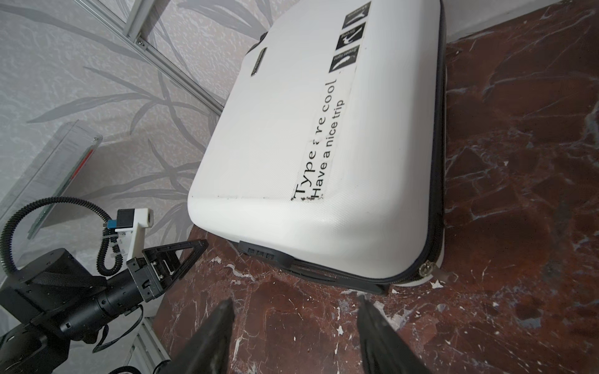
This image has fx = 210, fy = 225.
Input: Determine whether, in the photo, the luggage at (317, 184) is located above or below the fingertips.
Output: above
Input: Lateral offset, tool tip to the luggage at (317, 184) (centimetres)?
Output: right 2cm
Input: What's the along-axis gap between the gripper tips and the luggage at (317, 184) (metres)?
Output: around 0.08m
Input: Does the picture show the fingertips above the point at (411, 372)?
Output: yes
